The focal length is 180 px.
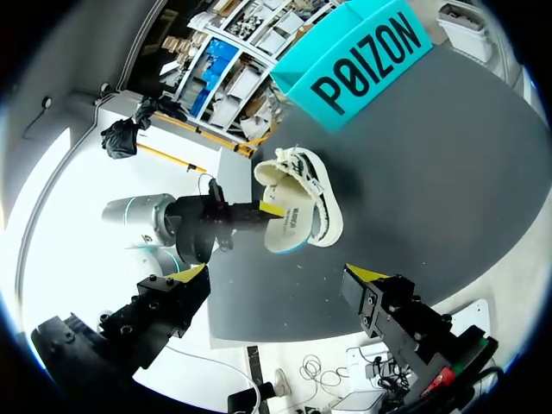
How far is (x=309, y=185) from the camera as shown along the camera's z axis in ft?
1.04

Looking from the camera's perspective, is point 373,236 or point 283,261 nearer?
point 373,236

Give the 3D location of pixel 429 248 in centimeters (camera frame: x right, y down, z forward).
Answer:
(20.7, 6.0, 17.9)

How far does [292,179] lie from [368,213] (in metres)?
0.15

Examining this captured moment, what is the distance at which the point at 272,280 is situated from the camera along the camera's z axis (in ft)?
1.37

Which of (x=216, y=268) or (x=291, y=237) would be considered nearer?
(x=291, y=237)

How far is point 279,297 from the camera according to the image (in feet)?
1.25

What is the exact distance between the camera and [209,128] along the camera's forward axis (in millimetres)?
2229

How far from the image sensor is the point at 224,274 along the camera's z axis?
637mm

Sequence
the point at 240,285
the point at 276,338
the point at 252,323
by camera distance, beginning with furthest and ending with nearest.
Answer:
the point at 240,285 > the point at 252,323 > the point at 276,338

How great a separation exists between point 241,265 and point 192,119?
2.24 metres

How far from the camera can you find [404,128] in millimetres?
252

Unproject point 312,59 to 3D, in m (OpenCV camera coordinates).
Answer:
(0.115, -0.476, 0.445)

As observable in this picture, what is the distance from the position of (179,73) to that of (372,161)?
2.48 metres

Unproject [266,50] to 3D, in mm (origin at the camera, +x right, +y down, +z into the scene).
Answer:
(-129, -1751, 1510)

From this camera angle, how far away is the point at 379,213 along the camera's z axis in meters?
0.26

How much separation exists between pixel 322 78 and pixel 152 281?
0.39 metres

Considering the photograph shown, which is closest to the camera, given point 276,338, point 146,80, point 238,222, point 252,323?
point 238,222

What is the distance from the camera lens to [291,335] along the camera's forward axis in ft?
1.03

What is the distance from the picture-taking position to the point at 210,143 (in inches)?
87.80

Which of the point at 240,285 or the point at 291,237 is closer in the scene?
the point at 291,237

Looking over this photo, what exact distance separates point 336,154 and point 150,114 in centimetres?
216.4
